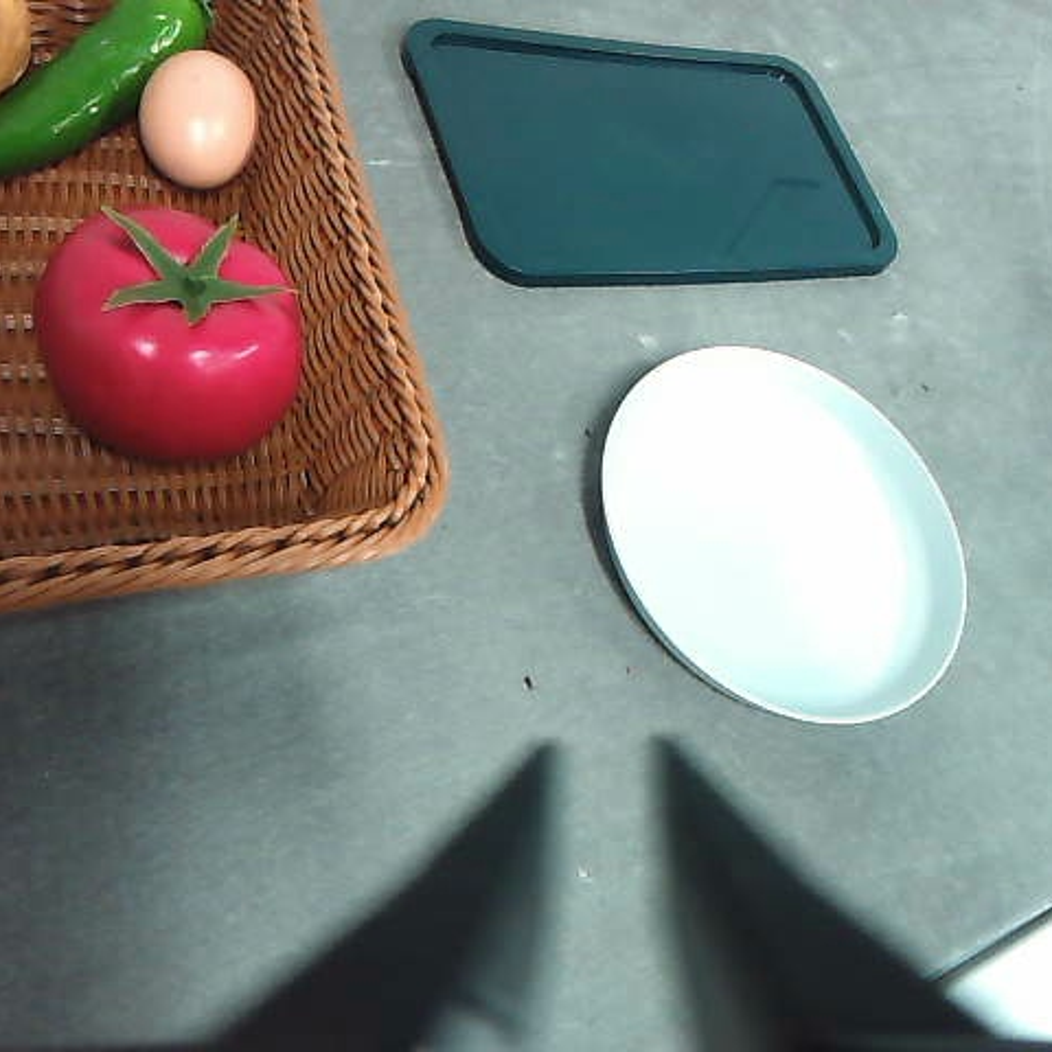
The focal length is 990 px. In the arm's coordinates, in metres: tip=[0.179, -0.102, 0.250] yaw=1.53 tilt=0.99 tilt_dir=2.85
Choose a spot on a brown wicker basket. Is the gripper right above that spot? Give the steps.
Brown wicker basket: at (14, 516)
Where the gripper would land: (343, 1018)
Offset right in the picture ~ -0.130 m
Offset up in the picture ~ 0.140 m
Picture right, in the arm's axes = (cos(yaw), sin(yaw)) = (cos(1.53), sin(1.53)) = (0.041, 0.999)
Picture up, in the arm's axes = (-sin(yaw), cos(yaw)) = (-0.999, 0.041)
Move = offset right * picture right + offset up * picture up = -0.130 * (0.041, 0.999) + 0.140 * (-0.999, 0.041) = (-0.145, -0.124) m
New position = tip + move = (0.179, -0.102) + (-0.145, -0.124) = (0.034, -0.226) m
Distance to move = sqrt((-0.145)**2 + (-0.124)**2) = 0.191 m
Lined up (within 0.02 m)? 0.191 >= 0.02, so no
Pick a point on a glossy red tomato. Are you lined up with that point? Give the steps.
Glossy red tomato: at (185, 378)
Where the gripper would land: (343, 1018)
Offset right in the picture ~ -0.084 m
Offset up in the picture ~ 0.162 m
Picture right, in the arm's axes = (cos(yaw), sin(yaw)) = (cos(1.53), sin(1.53)) = (0.041, 0.999)
Picture up, in the arm's axes = (-sin(yaw), cos(yaw)) = (-0.999, 0.041)
Move = offset right * picture right + offset up * picture up = -0.084 * (0.041, 0.999) + 0.162 * (-0.999, 0.041) = (-0.165, -0.077) m
New position = tip + move = (0.179, -0.102) + (-0.165, -0.077) = (0.014, -0.179) m
Distance to move = sqrt((-0.165)**2 + (-0.077)**2) = 0.182 m
Lined up (within 0.02 m)? 0.182 >= 0.02, so no
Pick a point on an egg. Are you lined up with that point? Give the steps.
Egg: at (200, 97)
Where the gripper would land: (343, 1018)
Offset right in the picture ~ -0.109 m
Offset up in the picture ~ 0.305 m
Picture right, in the arm's axes = (cos(yaw), sin(yaw)) = (cos(1.53), sin(1.53)) = (0.041, 0.999)
Picture up, in the arm's axes = (-sin(yaw), cos(yaw)) = (-0.999, 0.041)
Move = offset right * picture right + offset up * picture up = -0.109 * (0.041, 0.999) + 0.305 * (-0.999, 0.041) = (-0.309, -0.096) m
New position = tip + move = (0.179, -0.102) + (-0.309, -0.096) = (-0.130, -0.198) m
Distance to move = sqrt((-0.309)**2 + (-0.096)**2) = 0.324 m
Lined up (within 0.02 m)? 0.324 >= 0.02, so no
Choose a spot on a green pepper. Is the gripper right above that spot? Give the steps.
Green pepper: at (88, 88)
Where the gripper would land: (343, 1018)
Offset right in the picture ~ -0.150 m
Offset up in the picture ~ 0.306 m
Picture right, in the arm's axes = (cos(yaw), sin(yaw)) = (cos(1.53), sin(1.53)) = (0.041, 0.999)
Picture up, in the arm's axes = (-sin(yaw), cos(yaw)) = (-0.999, 0.041)
Move = offset right * picture right + offset up * picture up = -0.150 * (0.041, 0.999) + 0.306 * (-0.999, 0.041) = (-0.312, -0.137) m
New position = tip + move = (0.179, -0.102) + (-0.312, -0.137) = (-0.133, -0.239) m
Distance to move = sqrt((-0.312)**2 + (-0.137)**2) = 0.341 m
Lined up (within 0.02 m)? 0.341 >= 0.02, so no
